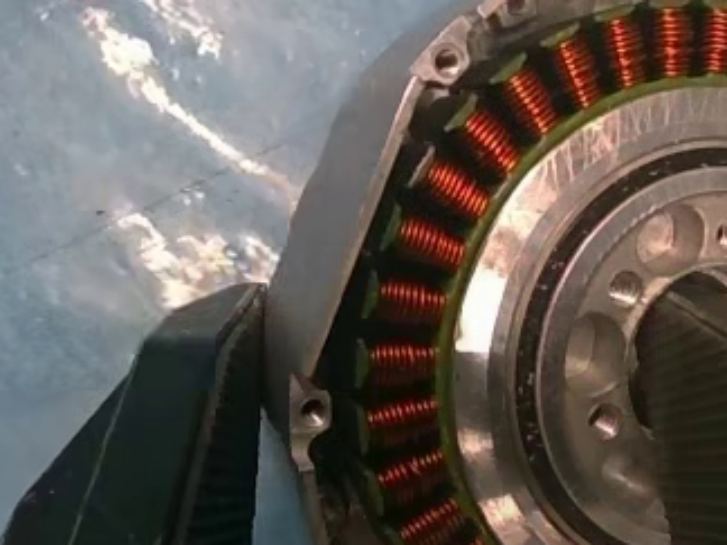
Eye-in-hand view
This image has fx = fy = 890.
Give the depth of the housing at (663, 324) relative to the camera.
3.5 in

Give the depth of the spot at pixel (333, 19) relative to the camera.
5.7 in

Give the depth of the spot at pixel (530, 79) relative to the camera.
3.6 in

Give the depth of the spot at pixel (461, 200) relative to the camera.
3.7 in

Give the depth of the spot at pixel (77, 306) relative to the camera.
5.2 in

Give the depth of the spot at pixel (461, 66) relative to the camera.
3.7 in

